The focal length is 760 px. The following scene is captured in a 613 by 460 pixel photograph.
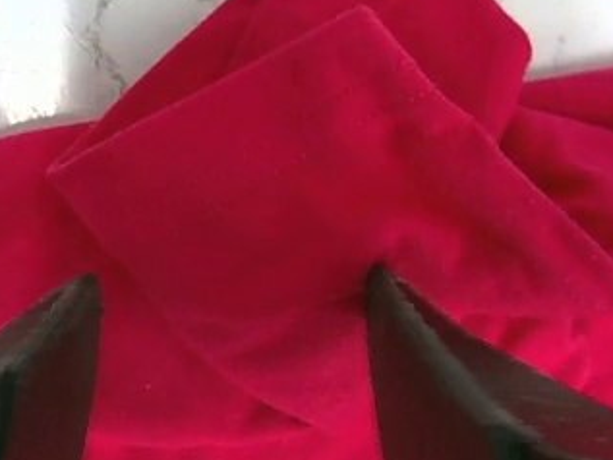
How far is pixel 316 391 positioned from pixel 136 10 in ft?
0.298

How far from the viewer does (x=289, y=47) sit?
139 mm

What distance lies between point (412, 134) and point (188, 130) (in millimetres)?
42

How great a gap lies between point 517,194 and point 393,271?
2.8 centimetres

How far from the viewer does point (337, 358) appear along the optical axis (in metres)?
0.164

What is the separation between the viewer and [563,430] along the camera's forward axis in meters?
0.077

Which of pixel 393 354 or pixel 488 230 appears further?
pixel 488 230

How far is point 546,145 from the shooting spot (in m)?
0.163

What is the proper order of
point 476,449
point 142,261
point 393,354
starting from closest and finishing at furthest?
point 476,449 < point 393,354 < point 142,261

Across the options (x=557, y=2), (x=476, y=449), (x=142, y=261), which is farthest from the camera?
(x=557, y=2)

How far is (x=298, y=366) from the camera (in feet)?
0.535

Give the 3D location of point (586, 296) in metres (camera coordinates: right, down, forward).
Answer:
(0.054, 0.013, 0.154)

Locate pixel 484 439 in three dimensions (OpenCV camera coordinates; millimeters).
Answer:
(18, 21, 80)

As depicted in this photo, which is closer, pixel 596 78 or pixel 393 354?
pixel 393 354

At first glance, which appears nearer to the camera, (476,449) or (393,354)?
(476,449)

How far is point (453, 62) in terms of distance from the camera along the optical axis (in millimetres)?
152

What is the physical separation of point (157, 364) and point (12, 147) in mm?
57

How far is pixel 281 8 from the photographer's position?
0.154 m

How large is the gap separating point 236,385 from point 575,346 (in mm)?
79

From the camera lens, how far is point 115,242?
0.148m

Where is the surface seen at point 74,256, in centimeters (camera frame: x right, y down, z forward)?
(-4.9, 0.6, 15.8)

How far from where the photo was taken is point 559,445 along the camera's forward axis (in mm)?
70

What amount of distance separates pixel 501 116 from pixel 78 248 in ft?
0.300
